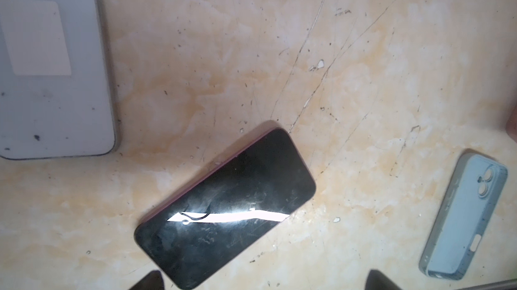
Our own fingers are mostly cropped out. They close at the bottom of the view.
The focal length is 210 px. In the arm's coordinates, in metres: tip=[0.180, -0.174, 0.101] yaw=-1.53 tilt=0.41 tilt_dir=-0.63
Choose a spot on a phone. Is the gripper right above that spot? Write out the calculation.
Phone: pixel (201, 229)
Going straight down, the gripper lands at: (235, 213)
Error right in the image ≈ -0.027 m
Error up in the image ≈ -0.010 m
Image right, in the arm's axes = (cos(yaw), sin(yaw)) = (cos(-1.53), sin(-1.53)) = (0.041, -0.999)
Image up, in the arm's axes = (-sin(yaw), cos(yaw)) = (0.999, 0.041)
Move = error right × image right + error up × image up = -0.027 × (0.041, -0.999) + (-0.010) × (0.999, 0.041) = (-0.011, 0.027) m
New position = tip + move = (0.180, -0.174) + (-0.011, 0.027) = (0.169, -0.147) m
Length of the move = √((-0.011)² + 0.027²) = 0.029 m
Lined up (within 0.02 m)? 0.029 ≥ 0.02, so no
